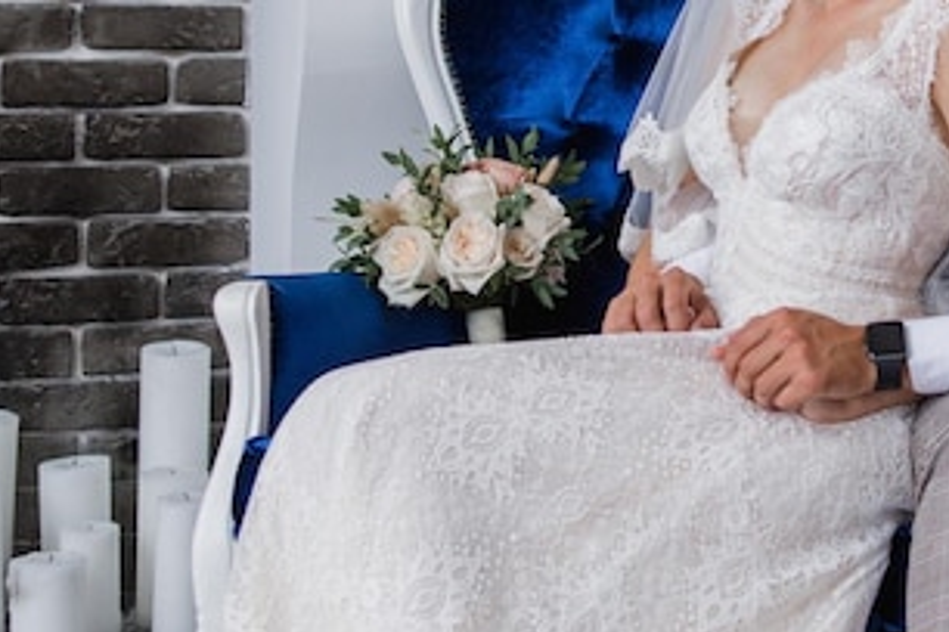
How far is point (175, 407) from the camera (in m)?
3.60
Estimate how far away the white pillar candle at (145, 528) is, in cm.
352.3
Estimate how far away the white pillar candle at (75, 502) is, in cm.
351.6
